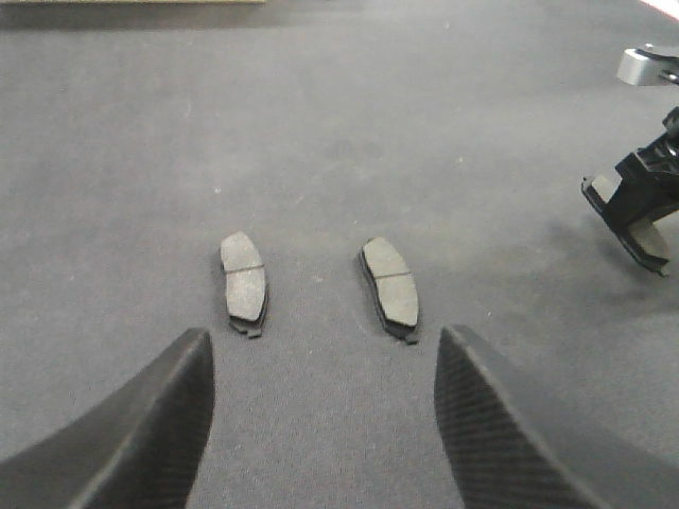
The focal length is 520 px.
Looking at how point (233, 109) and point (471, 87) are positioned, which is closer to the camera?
point (233, 109)

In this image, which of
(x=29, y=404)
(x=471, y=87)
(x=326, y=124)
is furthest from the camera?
(x=471, y=87)

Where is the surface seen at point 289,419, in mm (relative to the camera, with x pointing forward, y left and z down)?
(357, 24, 129)

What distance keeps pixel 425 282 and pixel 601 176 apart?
8.04 inches

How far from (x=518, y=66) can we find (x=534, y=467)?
82.6 centimetres

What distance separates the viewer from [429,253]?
18.98 inches

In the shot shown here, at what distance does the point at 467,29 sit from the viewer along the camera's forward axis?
0.910m

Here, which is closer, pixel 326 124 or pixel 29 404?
pixel 29 404

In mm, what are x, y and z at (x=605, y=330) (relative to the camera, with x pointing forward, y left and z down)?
(426, -228, 80)

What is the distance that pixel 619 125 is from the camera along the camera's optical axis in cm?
67.7

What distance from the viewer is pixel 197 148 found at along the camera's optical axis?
1.951ft

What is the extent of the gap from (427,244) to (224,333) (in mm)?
205

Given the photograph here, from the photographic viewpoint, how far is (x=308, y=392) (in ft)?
1.222

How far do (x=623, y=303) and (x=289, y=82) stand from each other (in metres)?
0.495

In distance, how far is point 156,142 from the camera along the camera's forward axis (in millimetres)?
601

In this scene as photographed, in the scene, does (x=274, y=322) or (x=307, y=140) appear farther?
(x=307, y=140)

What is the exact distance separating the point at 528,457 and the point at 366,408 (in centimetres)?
30.5

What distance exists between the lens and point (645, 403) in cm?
37.9

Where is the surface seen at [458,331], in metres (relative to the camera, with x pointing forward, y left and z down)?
(0.115, -0.030, 0.022)

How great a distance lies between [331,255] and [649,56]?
0.298 metres

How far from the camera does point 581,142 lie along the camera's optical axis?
0.642 meters

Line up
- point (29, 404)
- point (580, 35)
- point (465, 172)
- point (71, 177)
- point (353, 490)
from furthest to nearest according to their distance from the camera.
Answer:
point (580, 35) > point (465, 172) > point (71, 177) > point (29, 404) > point (353, 490)

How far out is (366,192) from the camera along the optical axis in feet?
1.796
